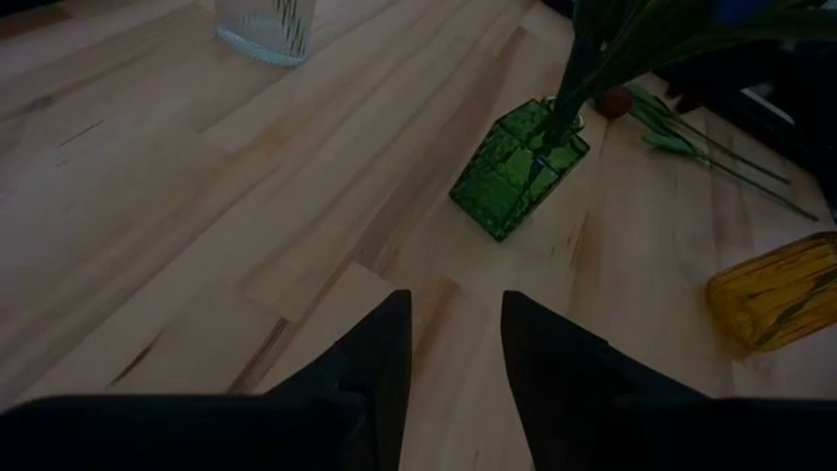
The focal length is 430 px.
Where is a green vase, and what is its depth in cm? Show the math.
Position in the image: (515, 170)
Edges: (489, 133), (550, 190)
Size in the image = √((550 − 489)² + (190 − 133)²) = 83 px
Actual size ≈ 5.2 cm
Depth = focal length × actual size / size in the image = 430 × 5.2 / 83 = 26.9 cm
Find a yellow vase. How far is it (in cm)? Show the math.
Position in the image: (772, 295)
Edges: (766, 254), (799, 337)
Size in the image = √((799 − 766)² + (337 − 254)²) = 89 px
Actual size ≈ 6.3 cm
Depth = focal length × actual size / size in the image = 430 × 6.3 / 89 = 30.4 cm
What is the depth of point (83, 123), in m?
0.230
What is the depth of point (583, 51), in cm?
22.5
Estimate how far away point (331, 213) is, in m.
0.257
